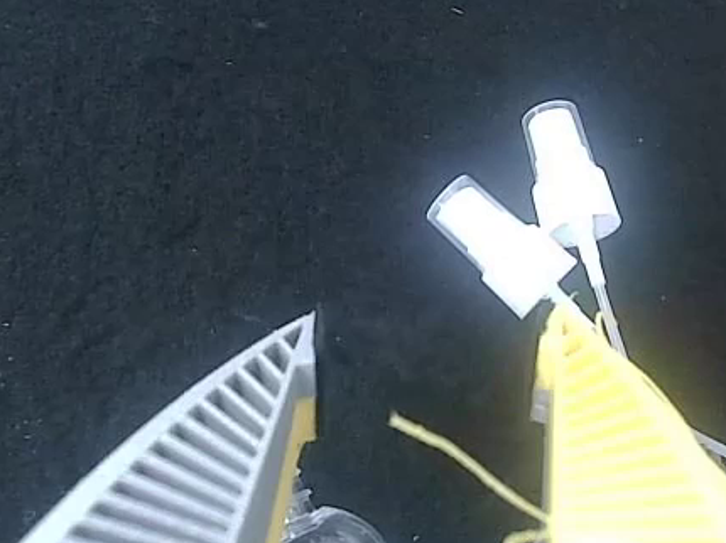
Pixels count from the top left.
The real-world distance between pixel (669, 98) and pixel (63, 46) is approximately 7.8 in.
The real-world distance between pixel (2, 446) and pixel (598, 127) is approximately 7.8 in.
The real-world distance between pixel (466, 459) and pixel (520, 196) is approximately 3.3 in.
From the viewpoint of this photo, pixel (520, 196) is 9.4 in away.
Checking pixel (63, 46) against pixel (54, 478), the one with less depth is pixel (54, 478).
